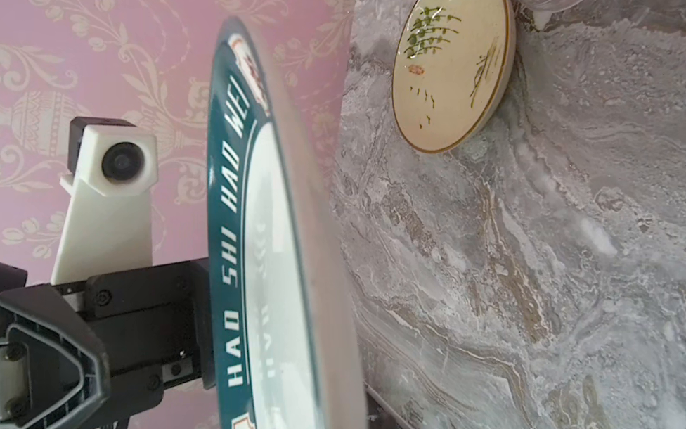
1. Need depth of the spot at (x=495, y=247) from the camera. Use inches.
16.7
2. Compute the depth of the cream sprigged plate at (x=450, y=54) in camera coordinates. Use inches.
19.1
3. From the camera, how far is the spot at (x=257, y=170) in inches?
5.6
